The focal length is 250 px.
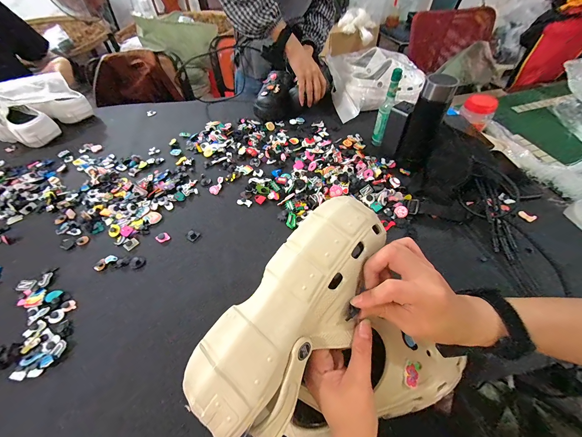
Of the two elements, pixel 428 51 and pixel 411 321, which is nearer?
pixel 411 321

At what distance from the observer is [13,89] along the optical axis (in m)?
0.691

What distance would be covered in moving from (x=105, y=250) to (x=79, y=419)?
0.275 meters

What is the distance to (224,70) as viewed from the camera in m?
1.414

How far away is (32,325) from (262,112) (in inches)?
28.07

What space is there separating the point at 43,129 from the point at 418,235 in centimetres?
105.5

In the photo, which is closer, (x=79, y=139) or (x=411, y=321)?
(x=411, y=321)

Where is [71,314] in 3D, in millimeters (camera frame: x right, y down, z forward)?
(-373, 162, 424)

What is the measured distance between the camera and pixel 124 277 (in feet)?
1.508

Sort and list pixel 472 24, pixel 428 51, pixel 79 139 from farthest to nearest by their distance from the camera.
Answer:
pixel 428 51, pixel 472 24, pixel 79 139

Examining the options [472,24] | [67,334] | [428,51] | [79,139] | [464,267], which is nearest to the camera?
[67,334]

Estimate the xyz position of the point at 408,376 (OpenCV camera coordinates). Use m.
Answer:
(0.131, 0.176, 0.278)

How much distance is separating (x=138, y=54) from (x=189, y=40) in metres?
0.792

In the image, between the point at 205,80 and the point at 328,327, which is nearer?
the point at 328,327

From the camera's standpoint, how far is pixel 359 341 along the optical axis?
241 mm

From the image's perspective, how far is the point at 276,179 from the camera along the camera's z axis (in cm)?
59.8

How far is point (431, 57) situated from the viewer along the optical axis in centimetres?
162.1

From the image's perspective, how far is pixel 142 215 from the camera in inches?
21.53

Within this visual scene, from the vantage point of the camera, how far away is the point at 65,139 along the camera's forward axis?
0.754 m

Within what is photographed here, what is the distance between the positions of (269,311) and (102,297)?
1.273 feet

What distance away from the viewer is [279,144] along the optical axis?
69.8 centimetres

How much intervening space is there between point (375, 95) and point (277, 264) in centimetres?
75.2

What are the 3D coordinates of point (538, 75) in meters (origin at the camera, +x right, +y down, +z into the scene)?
(1.159, -0.668, 1.167)
